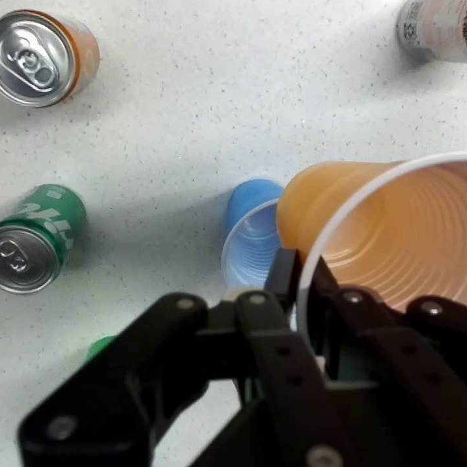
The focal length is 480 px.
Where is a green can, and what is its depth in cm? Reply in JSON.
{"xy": [26, 247], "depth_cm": 33.0}
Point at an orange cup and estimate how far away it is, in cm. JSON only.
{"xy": [457, 225], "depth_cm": 20.4}
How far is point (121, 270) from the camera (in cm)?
46.2
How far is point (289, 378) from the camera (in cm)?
9.0
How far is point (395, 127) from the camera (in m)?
0.426
